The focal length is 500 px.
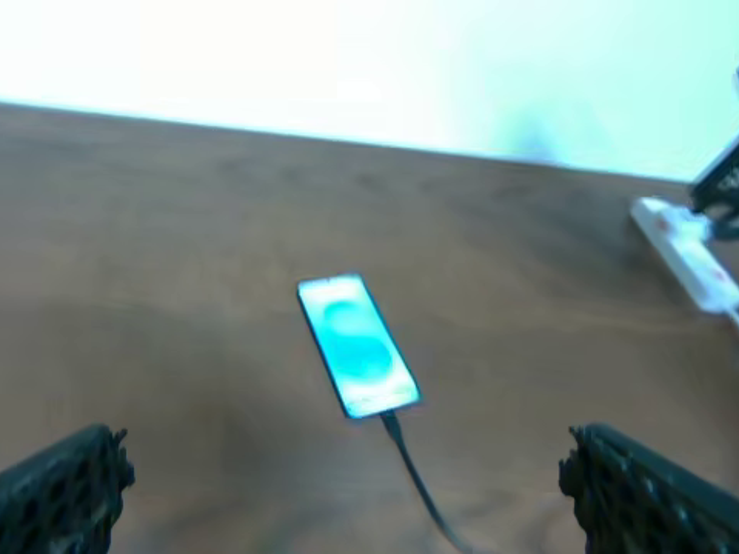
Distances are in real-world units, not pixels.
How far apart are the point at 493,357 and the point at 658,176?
0.60 metres

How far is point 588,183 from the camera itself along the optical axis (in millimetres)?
830

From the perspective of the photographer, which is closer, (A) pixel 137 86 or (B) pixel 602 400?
(B) pixel 602 400

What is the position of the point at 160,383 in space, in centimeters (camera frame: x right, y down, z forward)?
(-18.0, 9.2, 42.0)

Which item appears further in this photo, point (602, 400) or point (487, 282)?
point (487, 282)

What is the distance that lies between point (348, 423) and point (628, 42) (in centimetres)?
67.4

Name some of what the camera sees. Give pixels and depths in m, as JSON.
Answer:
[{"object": "white socket", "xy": [690, 254], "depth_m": 0.699}]

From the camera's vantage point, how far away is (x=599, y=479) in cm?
8.5

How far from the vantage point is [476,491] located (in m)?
0.42

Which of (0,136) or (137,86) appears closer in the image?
(0,136)

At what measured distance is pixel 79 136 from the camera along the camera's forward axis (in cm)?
63.1

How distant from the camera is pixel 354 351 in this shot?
0.48 m

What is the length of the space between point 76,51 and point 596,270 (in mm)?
730

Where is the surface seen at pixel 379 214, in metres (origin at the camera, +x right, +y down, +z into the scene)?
(0.012, -0.081, 0.651)

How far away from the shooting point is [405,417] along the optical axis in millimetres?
452

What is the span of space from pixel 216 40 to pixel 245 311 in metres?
0.38

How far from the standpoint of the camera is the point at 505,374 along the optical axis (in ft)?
1.68

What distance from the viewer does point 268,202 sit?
0.62 m
